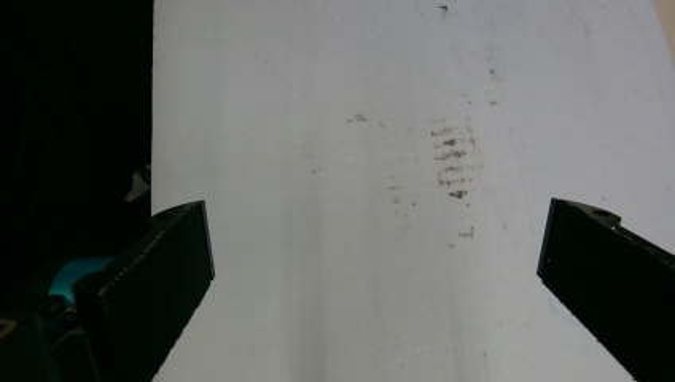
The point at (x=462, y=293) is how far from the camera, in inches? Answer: About 10.7 inches
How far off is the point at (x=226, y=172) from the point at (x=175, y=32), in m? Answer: About 0.128 metres
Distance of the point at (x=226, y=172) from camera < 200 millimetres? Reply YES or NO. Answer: NO
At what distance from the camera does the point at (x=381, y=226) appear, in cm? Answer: About 27.4 centimetres
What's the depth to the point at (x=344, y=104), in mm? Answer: About 293 millimetres
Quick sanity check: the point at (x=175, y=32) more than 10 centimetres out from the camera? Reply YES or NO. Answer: YES
